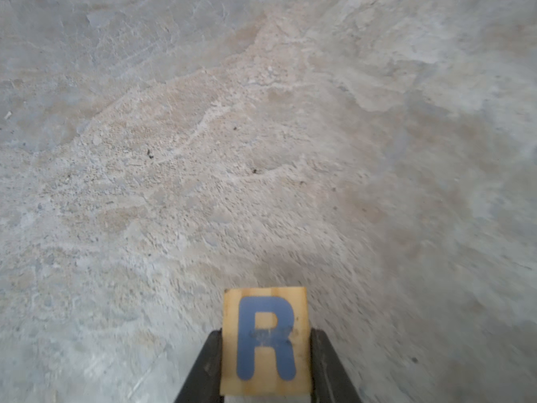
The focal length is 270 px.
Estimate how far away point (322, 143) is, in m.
0.15
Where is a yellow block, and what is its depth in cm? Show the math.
Position in the image: (266, 327)
Edge pixels: (223, 341), (309, 340)
Apparent size = √((309 - 223)² + (341 - 340)²) = 86 px
Real size ≈ 2.9 cm
Depth = focal length × real size / apparent size = 270 × 2.9 / 86 = 9.1 cm
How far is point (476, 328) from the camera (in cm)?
12.2
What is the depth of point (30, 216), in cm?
14.0
